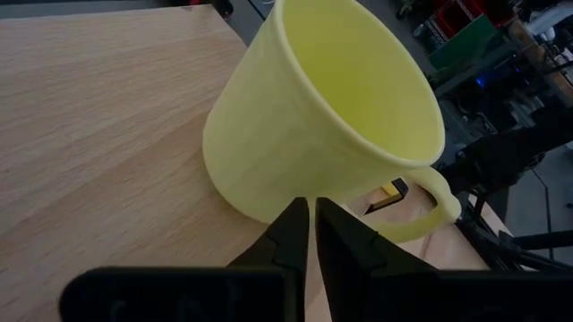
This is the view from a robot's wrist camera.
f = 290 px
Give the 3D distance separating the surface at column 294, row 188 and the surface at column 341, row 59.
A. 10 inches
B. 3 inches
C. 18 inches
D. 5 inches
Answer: B
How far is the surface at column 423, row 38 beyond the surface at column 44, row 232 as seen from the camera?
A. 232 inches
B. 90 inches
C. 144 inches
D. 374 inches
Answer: C
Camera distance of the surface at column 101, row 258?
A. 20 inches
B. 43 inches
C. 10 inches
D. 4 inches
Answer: D
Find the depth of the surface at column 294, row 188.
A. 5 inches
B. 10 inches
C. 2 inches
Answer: A
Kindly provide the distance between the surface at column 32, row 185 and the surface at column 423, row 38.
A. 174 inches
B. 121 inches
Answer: A
